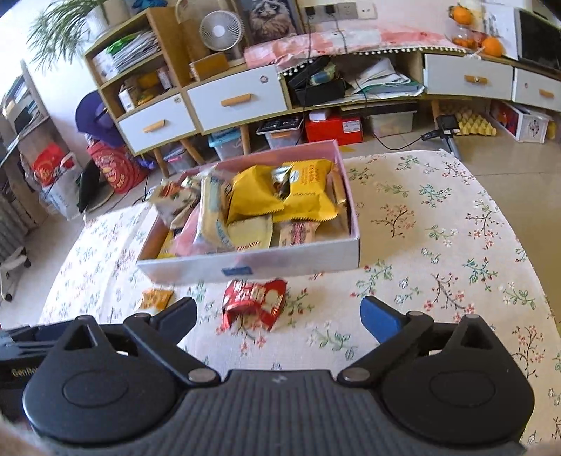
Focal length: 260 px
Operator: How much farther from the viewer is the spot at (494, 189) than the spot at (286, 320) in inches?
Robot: 16.6
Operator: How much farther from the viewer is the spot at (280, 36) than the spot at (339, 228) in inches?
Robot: 23.6
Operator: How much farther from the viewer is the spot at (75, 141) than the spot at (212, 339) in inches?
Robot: 40.8
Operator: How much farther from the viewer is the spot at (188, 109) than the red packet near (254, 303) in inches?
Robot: 27.8
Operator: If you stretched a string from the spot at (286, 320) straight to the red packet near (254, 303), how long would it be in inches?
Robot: 1.5
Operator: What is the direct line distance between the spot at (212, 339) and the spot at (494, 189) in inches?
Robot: 37.6
